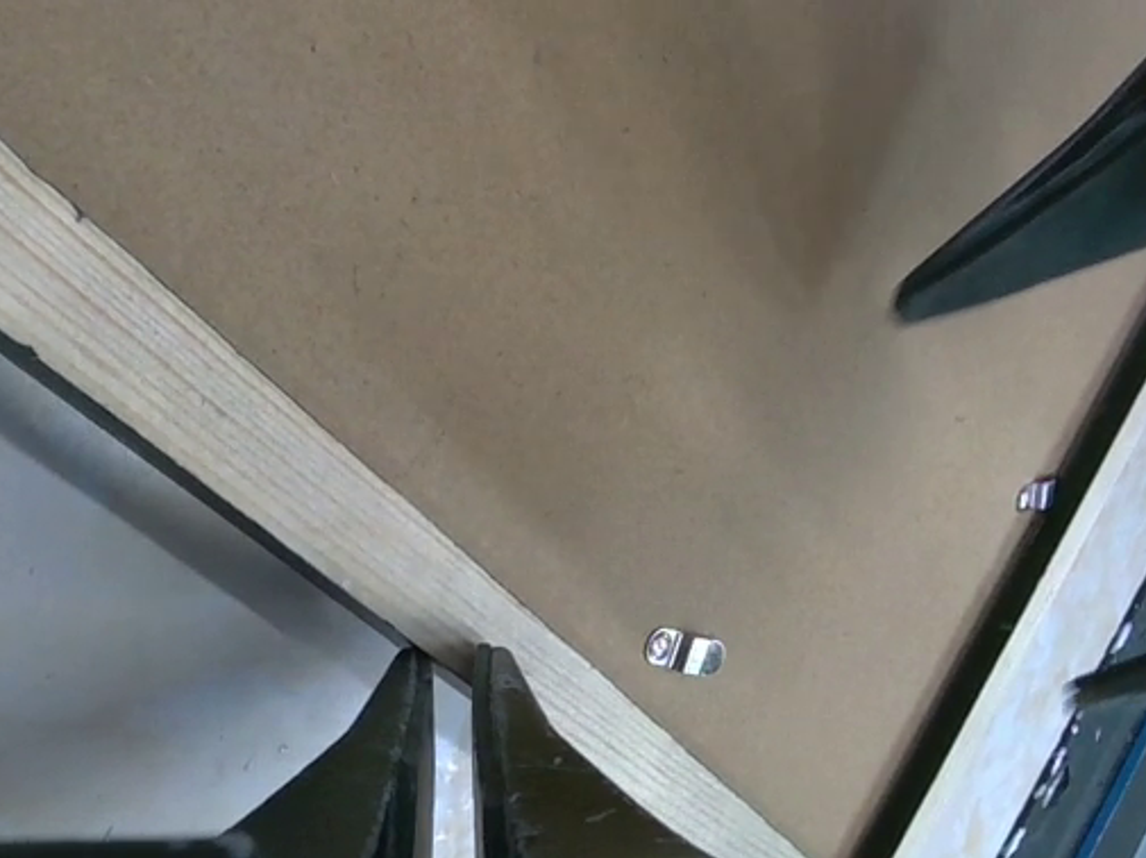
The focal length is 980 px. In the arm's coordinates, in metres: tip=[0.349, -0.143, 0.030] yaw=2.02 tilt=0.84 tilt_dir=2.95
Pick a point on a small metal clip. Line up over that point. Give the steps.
Small metal clip: at (679, 652)
Where the gripper would land: (399, 644)
Offset right in the image ≈ 0.064 m
Offset up in the image ≈ -0.013 m
Image right, in the arm's axes = (cos(yaw), sin(yaw)) = (cos(2.02), sin(2.02)) = (-0.434, 0.901)
Image up, in the arm's axes = (-sin(yaw), cos(yaw)) = (-0.901, -0.434)
Move = offset right × image right + offset up × image up = 0.064 × (-0.434, 0.901) + (-0.013) × (-0.901, -0.434) = (-0.016, 0.063) m
Target = tip + move = (0.349, -0.143) + (-0.016, 0.063) = (0.333, -0.080) m
Length of the move = √((-0.016)² + 0.063²) = 0.065 m
Lined up before the move (within 0.02 m)? 0.065 ≥ 0.02, so no
